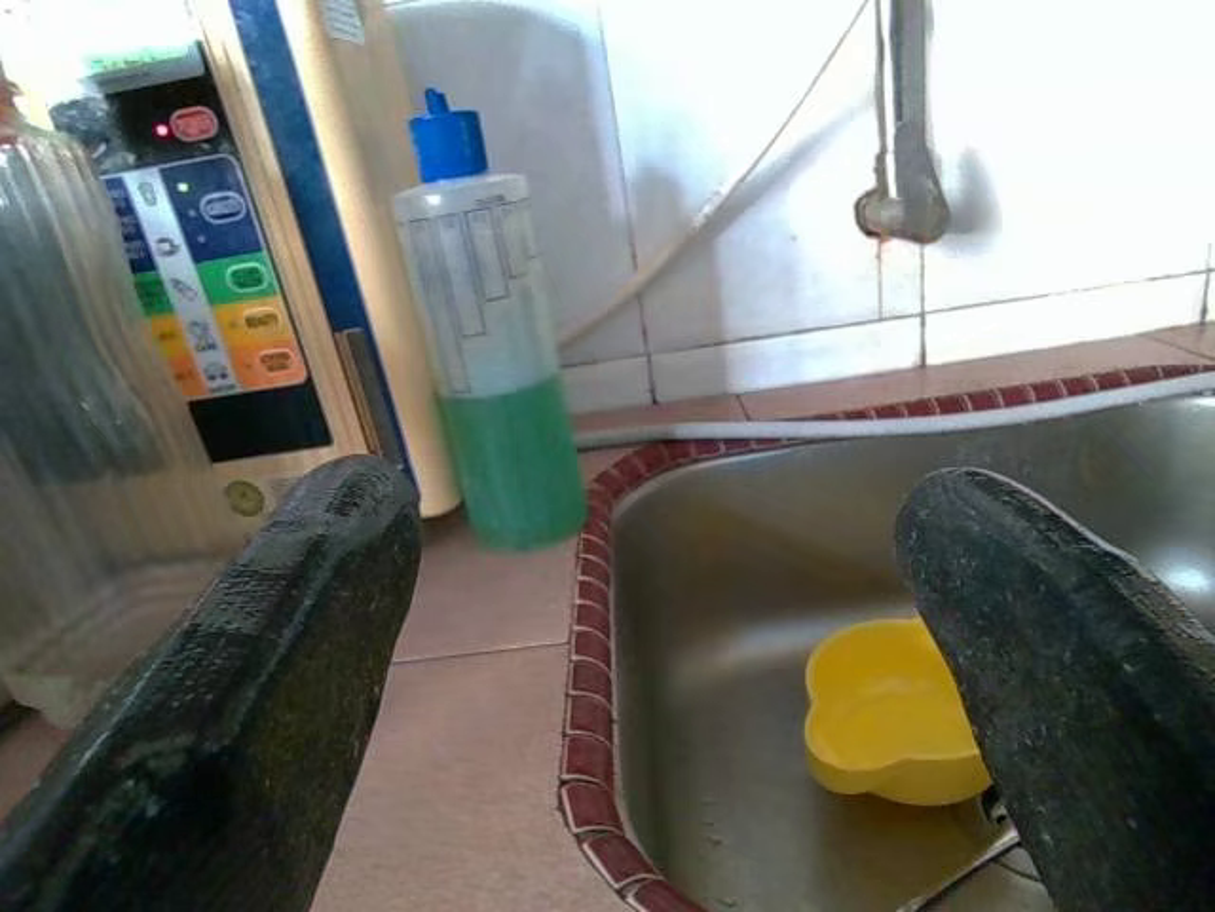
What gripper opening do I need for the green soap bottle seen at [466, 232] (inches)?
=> 2 in
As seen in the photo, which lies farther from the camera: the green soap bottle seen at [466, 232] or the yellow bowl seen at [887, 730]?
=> It's the yellow bowl.
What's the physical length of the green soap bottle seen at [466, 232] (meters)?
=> Around 0.21 m, longest side.
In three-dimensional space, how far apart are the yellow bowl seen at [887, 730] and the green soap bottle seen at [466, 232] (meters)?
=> About 0.32 m, straight-line.
